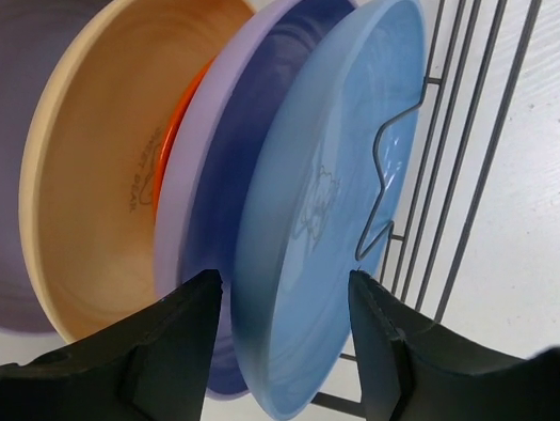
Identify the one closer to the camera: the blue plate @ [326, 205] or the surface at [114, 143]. surface at [114, 143]
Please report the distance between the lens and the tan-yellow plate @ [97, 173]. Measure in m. 0.177
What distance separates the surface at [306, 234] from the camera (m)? 0.215
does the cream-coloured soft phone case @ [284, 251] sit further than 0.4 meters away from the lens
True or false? Cream-coloured soft phone case not visible
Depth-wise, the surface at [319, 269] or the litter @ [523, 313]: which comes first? Litter not visible
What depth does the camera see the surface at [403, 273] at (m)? 0.329
